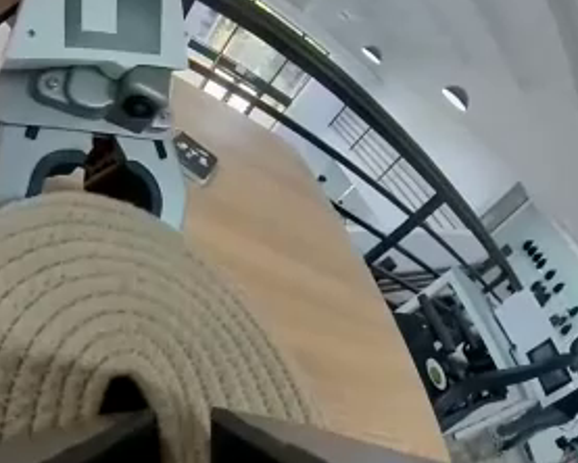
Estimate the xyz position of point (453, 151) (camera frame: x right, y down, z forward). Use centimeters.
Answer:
(328.2, -156.8, 632.0)

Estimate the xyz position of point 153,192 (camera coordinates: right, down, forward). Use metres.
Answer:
(-0.079, -0.024, 0.175)

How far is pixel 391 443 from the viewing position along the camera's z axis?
1.079ft

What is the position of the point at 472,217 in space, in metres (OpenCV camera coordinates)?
(1.004, -0.084, 1.742)

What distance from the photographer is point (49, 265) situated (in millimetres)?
87

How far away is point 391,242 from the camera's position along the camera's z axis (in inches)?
67.28

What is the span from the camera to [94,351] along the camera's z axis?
8.8cm

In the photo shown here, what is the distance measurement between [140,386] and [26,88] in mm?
151

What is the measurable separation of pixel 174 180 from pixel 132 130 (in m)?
0.041

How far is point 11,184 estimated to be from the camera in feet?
0.361

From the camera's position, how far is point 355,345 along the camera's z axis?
41.3 cm

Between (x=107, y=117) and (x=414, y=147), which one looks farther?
(x=414, y=147)

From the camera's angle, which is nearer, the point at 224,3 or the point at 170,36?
the point at 170,36

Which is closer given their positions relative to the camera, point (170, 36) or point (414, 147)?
point (170, 36)

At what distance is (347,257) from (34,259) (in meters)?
0.562

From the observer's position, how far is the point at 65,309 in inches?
3.36

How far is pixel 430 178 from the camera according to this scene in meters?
1.449

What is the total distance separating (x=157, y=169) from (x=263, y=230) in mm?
281

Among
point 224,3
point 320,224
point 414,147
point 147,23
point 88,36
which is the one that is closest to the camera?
point 88,36

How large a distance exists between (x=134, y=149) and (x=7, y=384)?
0.451 feet

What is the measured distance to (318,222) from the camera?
63.0 centimetres

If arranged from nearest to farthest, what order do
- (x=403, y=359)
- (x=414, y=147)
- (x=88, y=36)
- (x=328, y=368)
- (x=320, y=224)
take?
(x=88, y=36) → (x=328, y=368) → (x=403, y=359) → (x=320, y=224) → (x=414, y=147)

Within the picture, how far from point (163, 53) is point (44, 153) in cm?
8.1
